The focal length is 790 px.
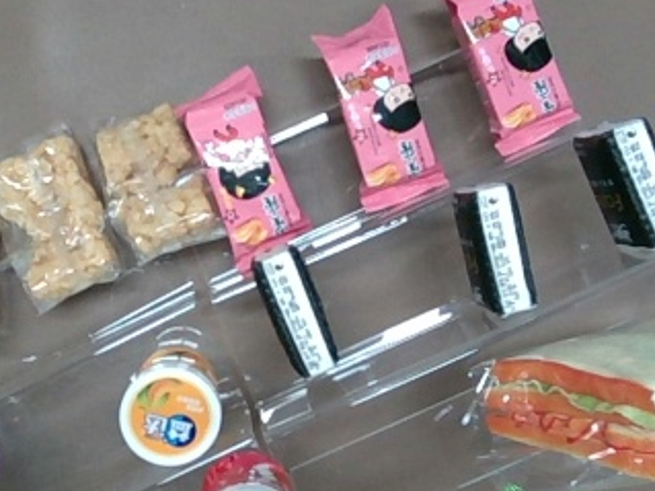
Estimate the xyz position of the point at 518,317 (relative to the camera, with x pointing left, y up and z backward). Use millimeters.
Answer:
(-109, -42, -468)

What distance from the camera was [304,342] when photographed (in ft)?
1.470

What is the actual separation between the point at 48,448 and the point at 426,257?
0.317 metres

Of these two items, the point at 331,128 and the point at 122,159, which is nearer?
the point at 122,159

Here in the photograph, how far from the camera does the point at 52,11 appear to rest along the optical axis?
565 mm

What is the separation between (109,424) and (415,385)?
0.762 feet

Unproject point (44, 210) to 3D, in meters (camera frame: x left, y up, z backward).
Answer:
(0.194, 0.024, -0.531)

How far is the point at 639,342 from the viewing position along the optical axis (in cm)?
41.2

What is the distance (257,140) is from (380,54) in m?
0.097

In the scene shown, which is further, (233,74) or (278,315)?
(233,74)

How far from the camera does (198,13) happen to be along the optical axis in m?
0.578

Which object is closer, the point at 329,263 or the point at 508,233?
the point at 508,233

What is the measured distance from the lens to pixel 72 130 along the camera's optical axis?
56.8cm

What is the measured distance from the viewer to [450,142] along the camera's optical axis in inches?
23.58

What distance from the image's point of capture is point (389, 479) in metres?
0.600

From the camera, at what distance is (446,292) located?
60.3cm

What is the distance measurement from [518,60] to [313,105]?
14.3 centimetres
